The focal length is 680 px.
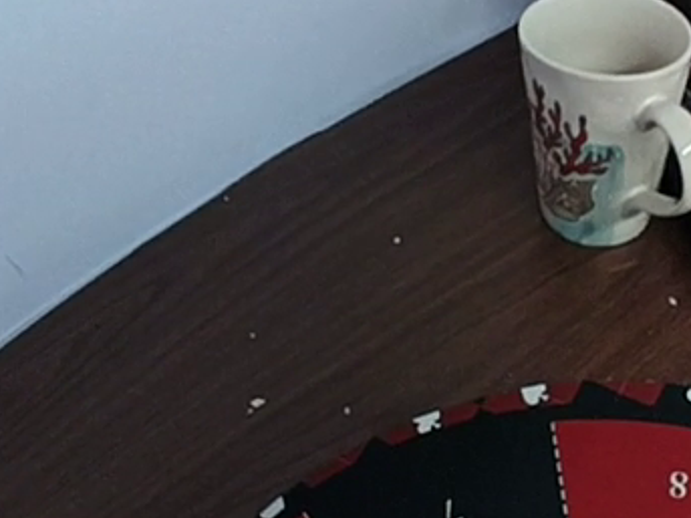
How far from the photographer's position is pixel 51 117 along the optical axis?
0.423 m

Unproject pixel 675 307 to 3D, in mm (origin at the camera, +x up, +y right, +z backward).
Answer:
(-28, 192, -361)

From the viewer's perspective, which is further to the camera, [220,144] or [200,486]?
[220,144]

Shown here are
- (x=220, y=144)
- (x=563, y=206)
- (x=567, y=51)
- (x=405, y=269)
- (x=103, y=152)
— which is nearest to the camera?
(x=567, y=51)

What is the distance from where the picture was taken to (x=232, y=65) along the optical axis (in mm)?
473

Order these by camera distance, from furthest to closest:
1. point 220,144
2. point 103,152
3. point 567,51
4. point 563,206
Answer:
1. point 220,144
2. point 103,152
3. point 563,206
4. point 567,51

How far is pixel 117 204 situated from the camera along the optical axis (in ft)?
1.590

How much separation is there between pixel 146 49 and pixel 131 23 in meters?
0.022

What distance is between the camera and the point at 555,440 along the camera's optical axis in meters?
0.328

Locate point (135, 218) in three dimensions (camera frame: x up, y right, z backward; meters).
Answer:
(0.031, -0.159, -0.498)

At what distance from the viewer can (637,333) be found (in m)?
0.357

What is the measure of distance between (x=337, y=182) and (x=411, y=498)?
242 mm

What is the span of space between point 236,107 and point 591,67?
25.7cm

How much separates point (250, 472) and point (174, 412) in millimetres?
68

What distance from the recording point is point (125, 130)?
45.7cm

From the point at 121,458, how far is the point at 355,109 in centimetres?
32.3

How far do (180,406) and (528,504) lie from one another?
213 mm

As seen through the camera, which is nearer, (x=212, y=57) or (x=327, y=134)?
(x=212, y=57)

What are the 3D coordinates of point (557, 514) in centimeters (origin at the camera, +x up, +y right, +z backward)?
(-12.6, 10.1, -30.4)

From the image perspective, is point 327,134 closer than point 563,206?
No

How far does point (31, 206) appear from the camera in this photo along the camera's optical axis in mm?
447

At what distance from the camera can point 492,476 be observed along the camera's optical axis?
1.066 feet

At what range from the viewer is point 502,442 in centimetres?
33.6
